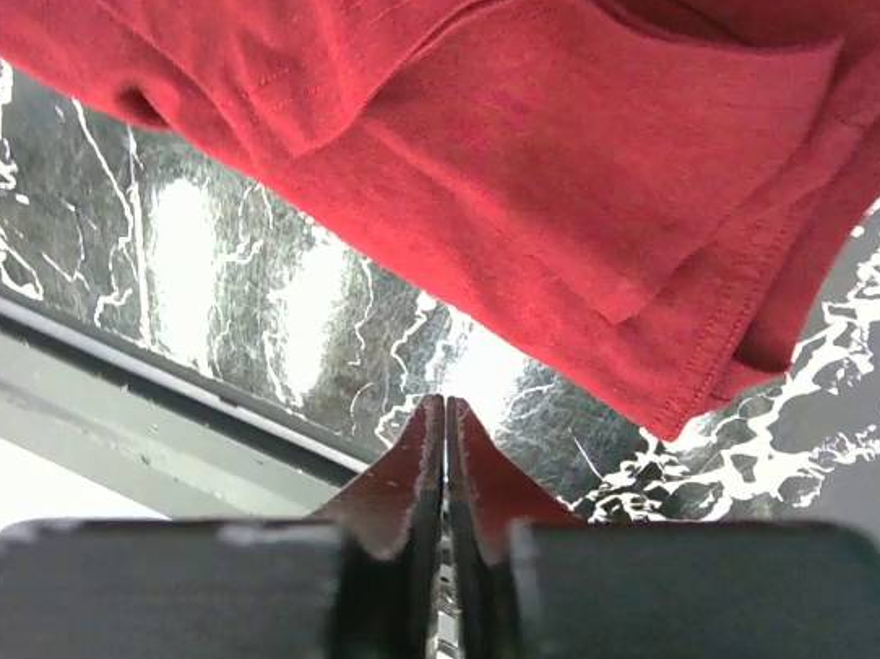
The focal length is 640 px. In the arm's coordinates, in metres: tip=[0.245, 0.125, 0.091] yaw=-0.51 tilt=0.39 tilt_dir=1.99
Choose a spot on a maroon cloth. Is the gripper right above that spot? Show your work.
Maroon cloth: pixel (612, 140)
Spot straight below the gripper: (513, 262)
Error right in the picture: about 0.025 m
Error up in the picture: about 0.043 m
Picture right, in the arm's axes = (cos(yaw), sin(yaw)) = (cos(-0.51), sin(-0.51)) = (0.873, -0.488)
Picture up, in the arm's axes = (-sin(yaw), cos(yaw)) = (0.488, 0.873)
Move = error right * picture right + error up * picture up = 0.025 * (0.873, -0.488) + 0.043 * (0.488, 0.873) = (0.043, 0.025) m
Goal = tip + move = (0.245, 0.125) + (0.043, 0.025) = (0.288, 0.150) m
Length of the move = sqrt(0.043^2 + 0.025^2) = 0.050 m
Lined up (within 0.02 m)? 0.050 >= 0.02, so no
